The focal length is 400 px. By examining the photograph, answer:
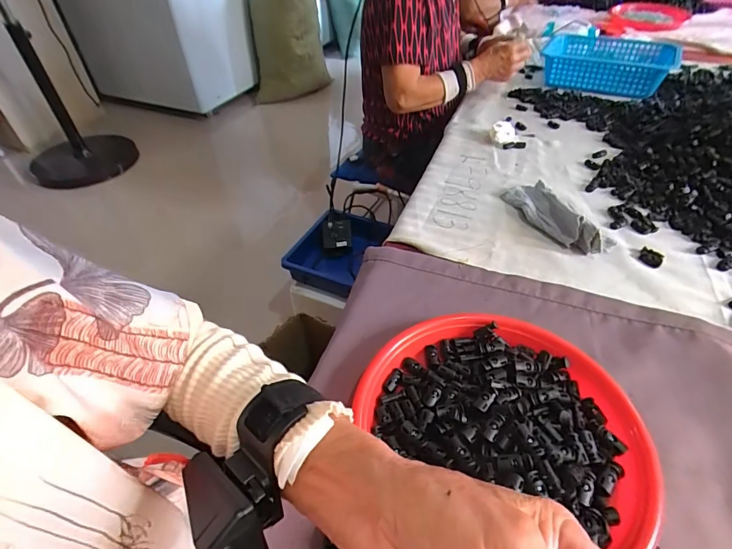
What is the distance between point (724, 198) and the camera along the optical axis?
23.62 inches

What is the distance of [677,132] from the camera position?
0.730m

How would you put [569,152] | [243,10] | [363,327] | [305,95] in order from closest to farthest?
[363,327], [569,152], [243,10], [305,95]

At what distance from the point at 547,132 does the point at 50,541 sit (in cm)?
94.8

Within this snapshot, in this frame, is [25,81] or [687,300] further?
[25,81]

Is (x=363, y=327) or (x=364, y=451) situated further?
(x=363, y=327)

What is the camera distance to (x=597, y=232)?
1.745 ft

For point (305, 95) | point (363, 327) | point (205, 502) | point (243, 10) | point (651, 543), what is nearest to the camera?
point (205, 502)

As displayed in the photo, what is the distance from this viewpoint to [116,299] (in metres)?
0.233

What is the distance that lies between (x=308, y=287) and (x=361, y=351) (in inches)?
20.59

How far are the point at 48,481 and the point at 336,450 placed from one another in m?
0.138

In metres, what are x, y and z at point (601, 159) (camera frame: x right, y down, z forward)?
(0.436, -0.213, 0.742)

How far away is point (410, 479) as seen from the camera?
0.569 ft

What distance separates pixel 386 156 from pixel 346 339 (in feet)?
2.477

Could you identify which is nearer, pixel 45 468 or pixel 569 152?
pixel 45 468

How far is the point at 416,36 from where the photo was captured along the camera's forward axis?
826 mm

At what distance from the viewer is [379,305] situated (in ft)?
1.637

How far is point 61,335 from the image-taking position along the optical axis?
20.3 centimetres

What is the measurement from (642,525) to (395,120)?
0.933 meters

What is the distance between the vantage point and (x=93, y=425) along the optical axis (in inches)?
8.75

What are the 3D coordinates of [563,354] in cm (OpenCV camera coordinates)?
(20.5, 8.4, 41.6)

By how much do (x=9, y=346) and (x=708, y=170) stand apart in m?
0.858

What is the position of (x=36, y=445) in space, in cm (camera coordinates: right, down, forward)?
(-15.5, 8.1, 18.9)
